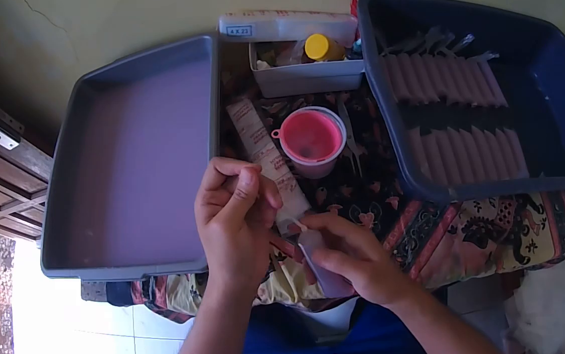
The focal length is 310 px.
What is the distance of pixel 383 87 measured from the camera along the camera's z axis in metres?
0.365

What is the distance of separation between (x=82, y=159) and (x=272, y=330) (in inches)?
19.75

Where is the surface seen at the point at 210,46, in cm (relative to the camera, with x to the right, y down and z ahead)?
(-11.4, -21.5, 46.0)

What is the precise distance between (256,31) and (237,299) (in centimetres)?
41.0

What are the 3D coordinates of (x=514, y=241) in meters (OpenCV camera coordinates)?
(0.392, 0.093, 0.401)

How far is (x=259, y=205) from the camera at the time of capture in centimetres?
27.1

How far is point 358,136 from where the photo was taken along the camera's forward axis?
1.641ft

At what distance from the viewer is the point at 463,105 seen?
19.52 inches

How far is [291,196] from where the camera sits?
457mm

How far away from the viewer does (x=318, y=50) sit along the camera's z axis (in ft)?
1.524

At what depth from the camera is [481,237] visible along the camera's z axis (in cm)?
41.0

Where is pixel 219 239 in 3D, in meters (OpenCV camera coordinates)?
(-0.053, 0.052, 0.253)

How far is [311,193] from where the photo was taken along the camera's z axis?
474mm

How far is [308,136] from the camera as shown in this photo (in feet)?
1.437

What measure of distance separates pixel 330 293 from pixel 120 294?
1.140 ft

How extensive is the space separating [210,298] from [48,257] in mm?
296

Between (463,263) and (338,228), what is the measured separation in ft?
0.830
